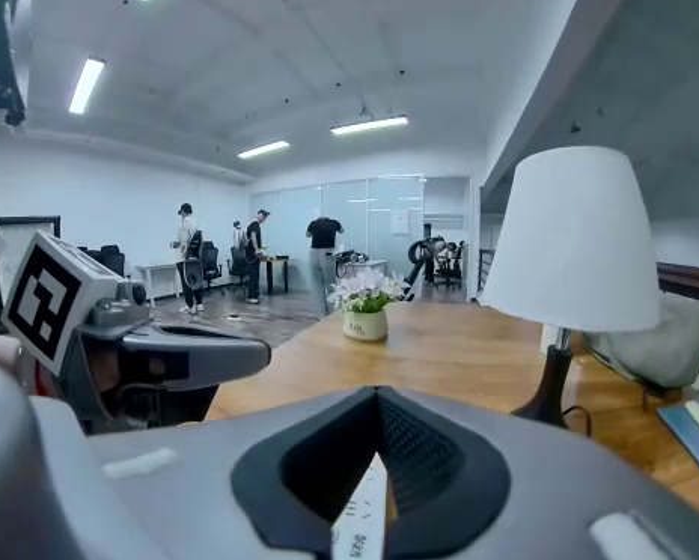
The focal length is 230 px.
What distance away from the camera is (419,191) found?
3.81 meters

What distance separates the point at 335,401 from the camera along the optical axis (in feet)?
0.31

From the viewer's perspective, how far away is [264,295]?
14.615 feet

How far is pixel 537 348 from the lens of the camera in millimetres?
458

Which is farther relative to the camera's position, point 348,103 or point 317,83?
point 348,103

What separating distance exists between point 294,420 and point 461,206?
4641mm

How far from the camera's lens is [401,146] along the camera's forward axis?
376.8cm

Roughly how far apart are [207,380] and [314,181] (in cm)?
490.1

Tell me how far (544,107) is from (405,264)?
125.35 inches

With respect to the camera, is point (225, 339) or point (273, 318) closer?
point (225, 339)

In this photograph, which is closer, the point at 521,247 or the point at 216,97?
the point at 521,247

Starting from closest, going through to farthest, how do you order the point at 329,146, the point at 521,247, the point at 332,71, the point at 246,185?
1. the point at 521,247
2. the point at 332,71
3. the point at 329,146
4. the point at 246,185

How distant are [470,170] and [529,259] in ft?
13.74

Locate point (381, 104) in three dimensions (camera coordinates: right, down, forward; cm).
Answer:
(49.3, -305.8, 333.5)

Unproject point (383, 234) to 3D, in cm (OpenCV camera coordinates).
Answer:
(62.0, -85.4, 412.4)

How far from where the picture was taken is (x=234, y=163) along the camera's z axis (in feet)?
14.88

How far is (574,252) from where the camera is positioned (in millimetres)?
135

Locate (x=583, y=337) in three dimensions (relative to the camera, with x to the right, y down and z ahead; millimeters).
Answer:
(650, 170, 436)

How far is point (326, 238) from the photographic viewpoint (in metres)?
2.68

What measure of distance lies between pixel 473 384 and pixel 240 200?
19.557 ft

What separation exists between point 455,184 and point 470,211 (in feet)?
2.24

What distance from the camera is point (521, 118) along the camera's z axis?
1.34 m

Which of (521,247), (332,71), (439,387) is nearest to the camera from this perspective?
(521,247)
